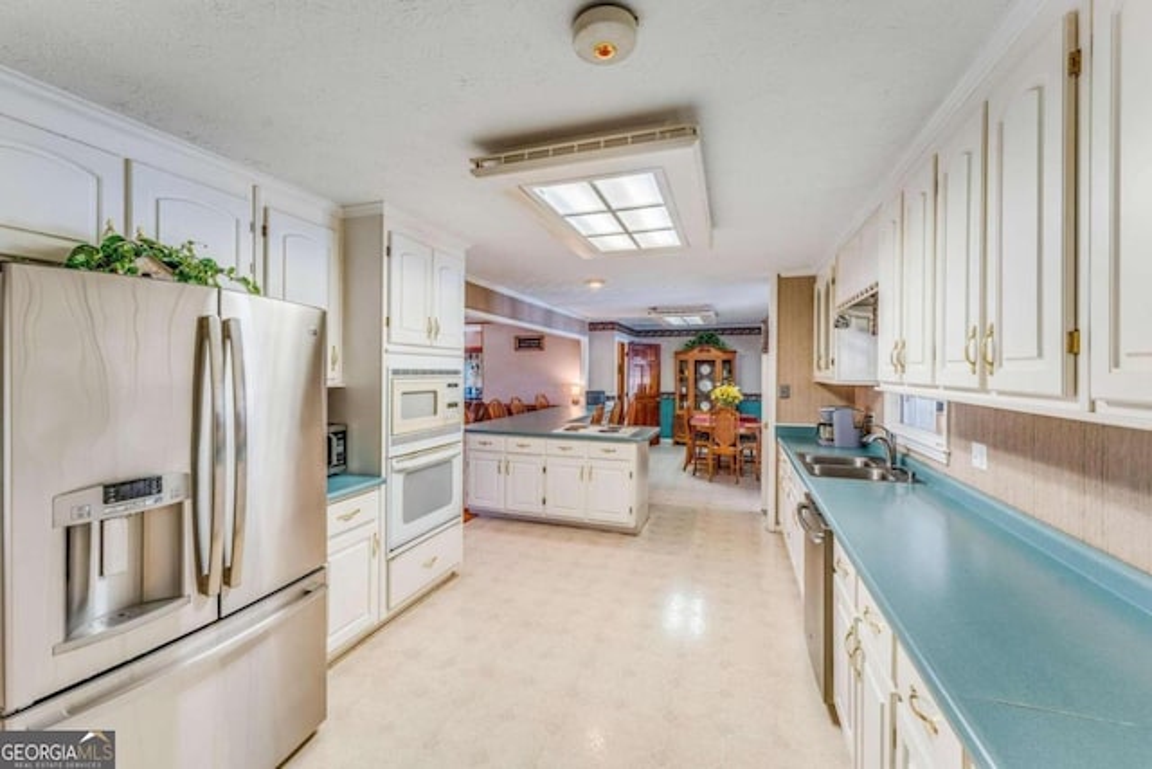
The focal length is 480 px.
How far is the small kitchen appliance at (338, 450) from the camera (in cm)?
261.9
